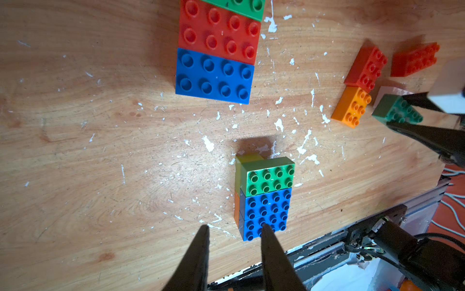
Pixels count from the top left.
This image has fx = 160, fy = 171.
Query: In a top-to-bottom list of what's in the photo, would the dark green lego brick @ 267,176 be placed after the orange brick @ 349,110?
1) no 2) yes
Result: 2
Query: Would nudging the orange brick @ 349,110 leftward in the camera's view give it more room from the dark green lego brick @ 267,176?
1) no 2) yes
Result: 1
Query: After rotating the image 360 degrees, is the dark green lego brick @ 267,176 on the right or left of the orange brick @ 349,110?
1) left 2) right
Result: 1
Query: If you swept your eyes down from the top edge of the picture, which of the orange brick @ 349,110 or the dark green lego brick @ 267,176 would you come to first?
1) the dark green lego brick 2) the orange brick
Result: 2
